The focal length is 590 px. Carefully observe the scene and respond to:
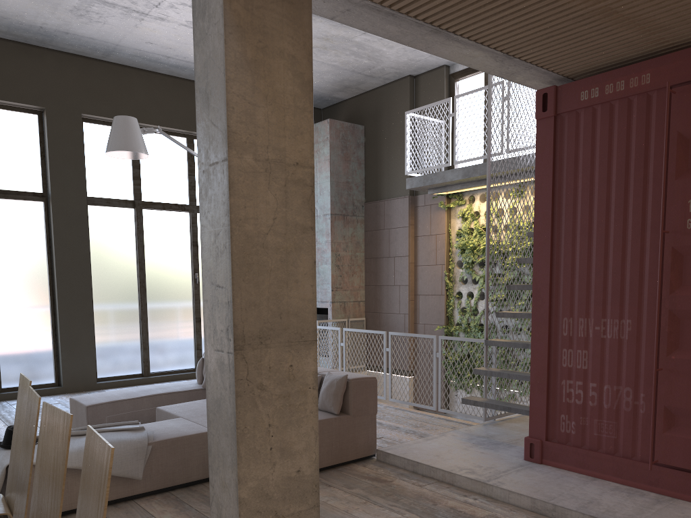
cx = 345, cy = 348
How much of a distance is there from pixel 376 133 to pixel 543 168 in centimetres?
638

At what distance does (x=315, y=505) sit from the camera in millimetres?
3408

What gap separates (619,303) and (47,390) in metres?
8.07

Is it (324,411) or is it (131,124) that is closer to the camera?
(324,411)

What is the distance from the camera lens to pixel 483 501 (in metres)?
4.49

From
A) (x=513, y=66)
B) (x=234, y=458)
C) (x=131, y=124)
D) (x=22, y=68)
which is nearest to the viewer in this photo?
(x=234, y=458)

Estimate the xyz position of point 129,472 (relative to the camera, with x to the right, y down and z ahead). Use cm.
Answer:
(-163, 94, 445)

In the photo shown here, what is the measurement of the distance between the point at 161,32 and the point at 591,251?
674 cm

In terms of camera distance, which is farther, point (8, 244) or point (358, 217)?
point (358, 217)

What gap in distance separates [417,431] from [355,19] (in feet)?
14.0

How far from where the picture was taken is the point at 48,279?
906cm

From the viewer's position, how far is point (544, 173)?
4.83 m

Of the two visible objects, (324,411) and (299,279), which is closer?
(299,279)

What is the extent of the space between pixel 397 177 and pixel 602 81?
607 cm

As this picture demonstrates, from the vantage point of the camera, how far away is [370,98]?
10678mm

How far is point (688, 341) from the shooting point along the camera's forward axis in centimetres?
409

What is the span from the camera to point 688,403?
409 cm

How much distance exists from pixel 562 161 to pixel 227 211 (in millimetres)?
3042

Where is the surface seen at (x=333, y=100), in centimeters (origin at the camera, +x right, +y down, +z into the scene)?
(-22, -472, 1125)

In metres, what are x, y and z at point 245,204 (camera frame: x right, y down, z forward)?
(-0.50, -0.73, 2.98)

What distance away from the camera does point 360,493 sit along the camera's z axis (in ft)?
15.4

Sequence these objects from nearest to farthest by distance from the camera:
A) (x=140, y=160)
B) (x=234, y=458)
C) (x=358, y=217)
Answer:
(x=234, y=458)
(x=140, y=160)
(x=358, y=217)

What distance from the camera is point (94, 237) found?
9.46m
